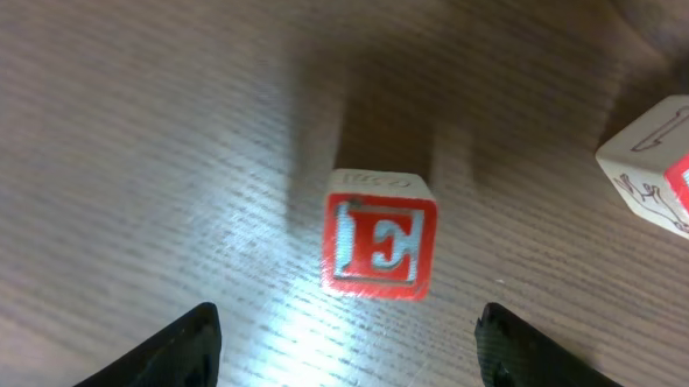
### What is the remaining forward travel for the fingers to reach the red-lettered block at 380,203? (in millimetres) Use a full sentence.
The forward distance from the fingertips along the approach axis to the red-lettered block at 380,203 is 17 millimetres.

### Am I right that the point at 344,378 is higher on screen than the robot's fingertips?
No.

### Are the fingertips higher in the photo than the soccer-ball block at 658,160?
No.

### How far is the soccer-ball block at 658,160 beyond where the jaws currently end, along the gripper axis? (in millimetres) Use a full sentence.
Counting only the direction the gripper points, the soccer-ball block at 658,160 is ahead of the jaw tips by 23 millimetres.

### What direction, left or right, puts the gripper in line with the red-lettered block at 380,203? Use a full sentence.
Horizontally, the red-lettered block at 380,203 is offset from the gripper to the right.

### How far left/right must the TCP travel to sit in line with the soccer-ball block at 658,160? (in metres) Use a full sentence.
The lateral shift required before the jaws line up with the soccer-ball block at 658,160 is 0.084 metres right.

